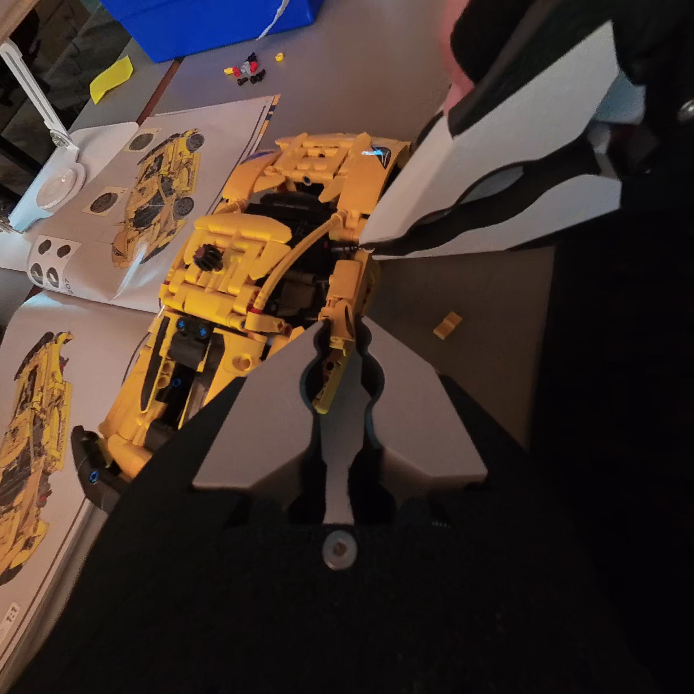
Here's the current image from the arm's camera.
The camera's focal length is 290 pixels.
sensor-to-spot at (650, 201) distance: 11 cm
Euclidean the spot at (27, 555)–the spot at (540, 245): 37 cm
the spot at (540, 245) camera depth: 13 cm
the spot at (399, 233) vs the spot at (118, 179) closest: the spot at (399, 233)
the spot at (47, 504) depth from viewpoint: 21 cm
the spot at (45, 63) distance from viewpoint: 228 cm
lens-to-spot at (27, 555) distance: 20 cm
